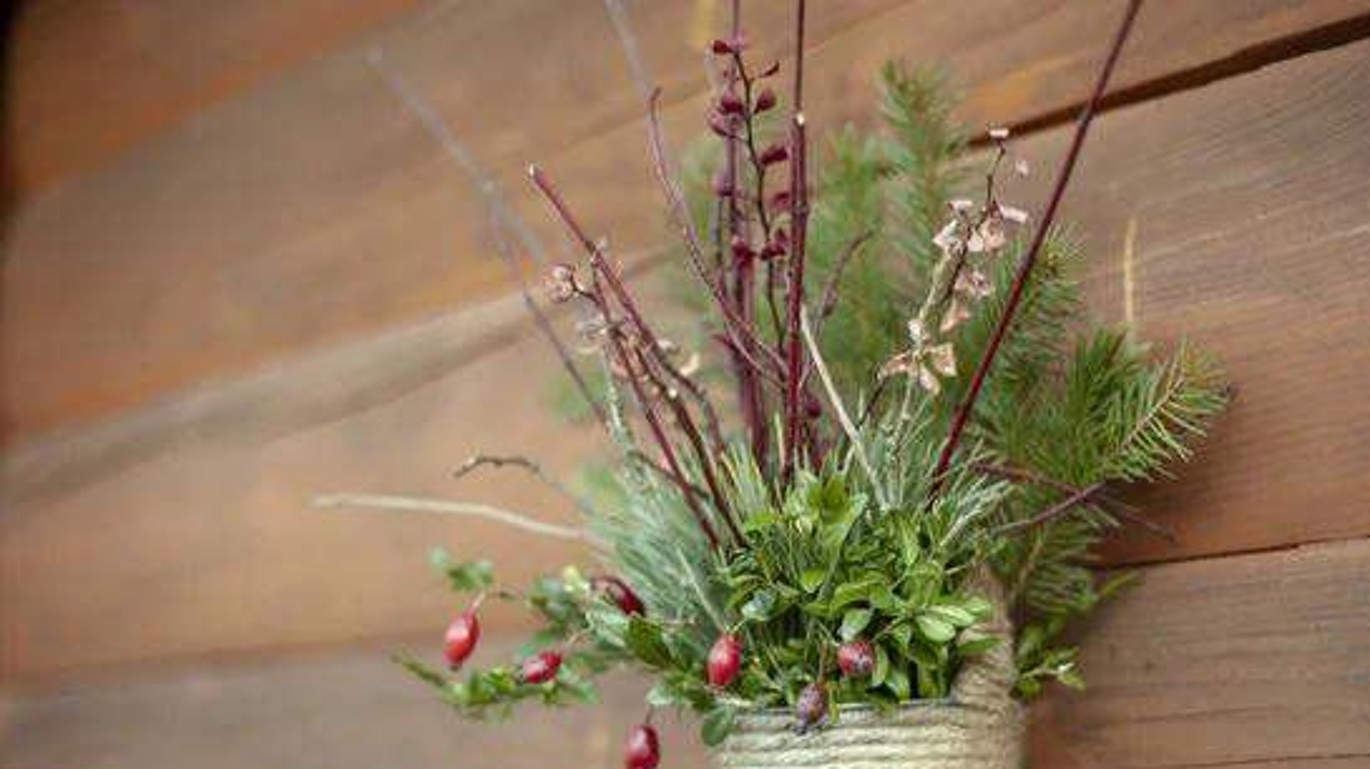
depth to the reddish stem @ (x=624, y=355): 33.1 inches
